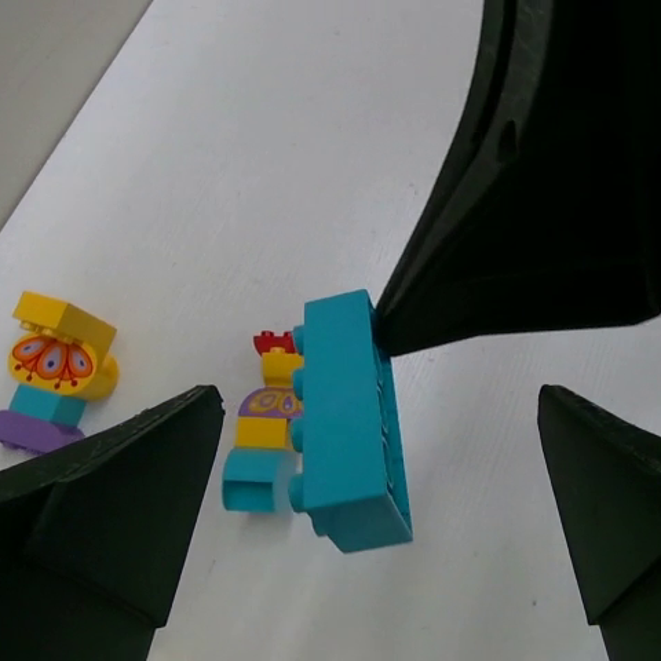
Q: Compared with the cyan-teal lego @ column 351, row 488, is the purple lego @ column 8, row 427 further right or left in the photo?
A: Left
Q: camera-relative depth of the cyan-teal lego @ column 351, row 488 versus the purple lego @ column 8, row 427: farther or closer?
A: Closer
